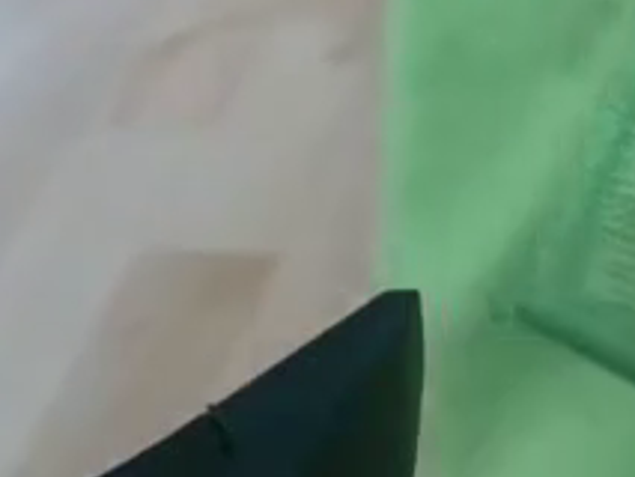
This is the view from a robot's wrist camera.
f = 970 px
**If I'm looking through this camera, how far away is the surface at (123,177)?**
About 0.347 m

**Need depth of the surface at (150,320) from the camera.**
About 0.301 m

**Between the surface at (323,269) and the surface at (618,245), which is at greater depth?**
The surface at (323,269)

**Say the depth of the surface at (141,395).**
About 0.283 m

